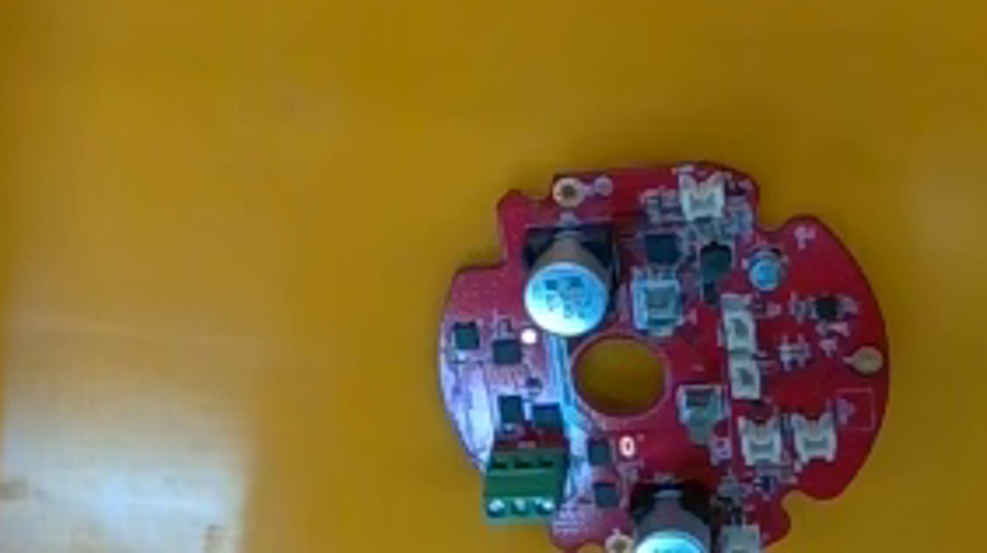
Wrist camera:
Claim one: the green connector seen at (512,477) is bigger than the circuit board seen at (764,369). Claim two: the circuit board seen at (764,369) is bigger than the green connector seen at (512,477). Which claim is false, claim one or claim two? Format: JSON
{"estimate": "claim one"}
Should a planner that only sees the left half of the picture be able to grasp the circuit board seen at (764,369)? Format: JSON
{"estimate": "no"}
If each had a box made to fit it snugly and you swapped their boxes, which would not fit in its new box, the green connector seen at (512,477) or the circuit board seen at (764,369)? Format: JSON
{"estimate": "the circuit board"}
